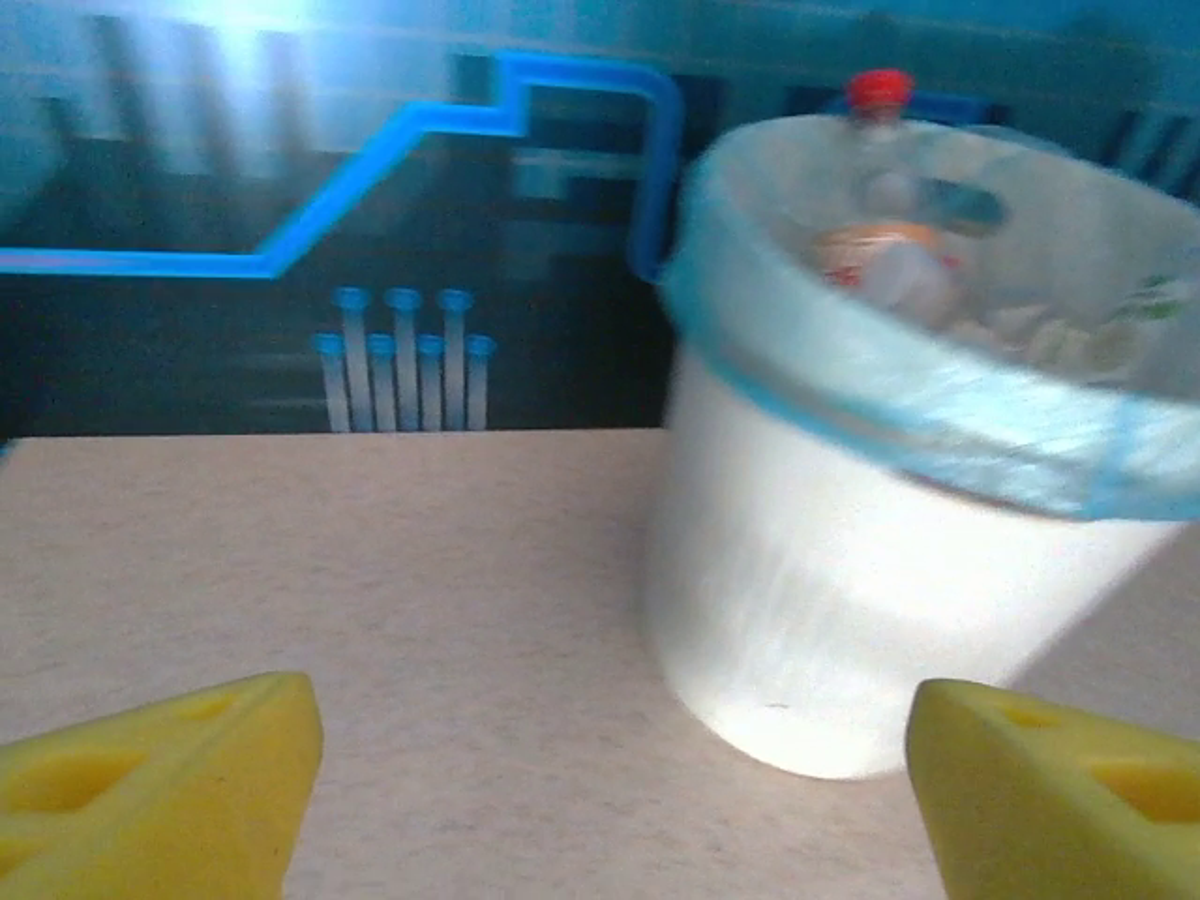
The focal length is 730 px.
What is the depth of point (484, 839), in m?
0.38
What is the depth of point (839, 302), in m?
0.24
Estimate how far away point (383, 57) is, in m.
0.42
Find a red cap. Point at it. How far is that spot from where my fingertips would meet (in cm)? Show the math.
Where the fingertips would meet: at (609, 717), depth ≈ 9.3 cm
Red cap: at (882, 85), depth ≈ 37.4 cm
Ahead = object depth − fingertip depth = 37.4 − 9.3 = 28.1 cm
Right of the fingertips ≈ 14.5 cm
Down from the fingertips ≈ -22.2 cm
Straight-line distance = √(ahead² + right² + down²) = √(28.1² + 14.5² + (-22.2)²) = 38.6 cm
